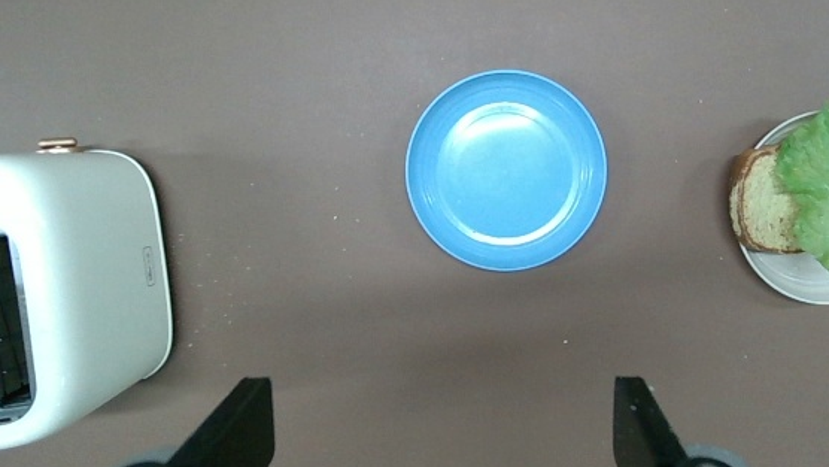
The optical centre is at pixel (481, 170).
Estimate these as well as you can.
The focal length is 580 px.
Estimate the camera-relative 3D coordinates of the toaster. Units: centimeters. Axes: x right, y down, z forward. (-31.6, 8.7, 45.5)
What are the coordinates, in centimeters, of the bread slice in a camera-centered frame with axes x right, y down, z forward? (27.1, 3.4, 55.9)
